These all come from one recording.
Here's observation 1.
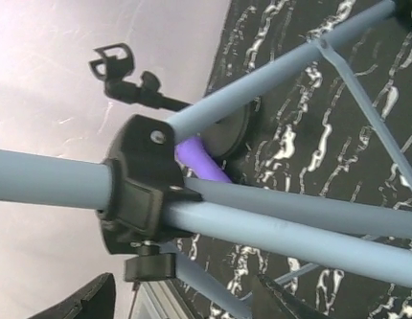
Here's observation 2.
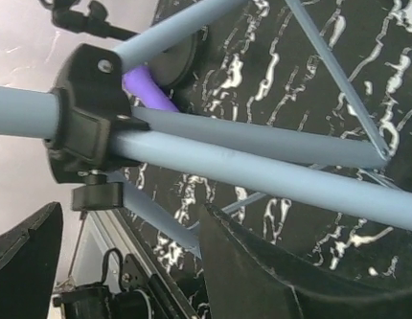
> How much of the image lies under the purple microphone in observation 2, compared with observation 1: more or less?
more
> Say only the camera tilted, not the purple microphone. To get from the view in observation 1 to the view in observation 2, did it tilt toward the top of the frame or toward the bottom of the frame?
toward the bottom of the frame
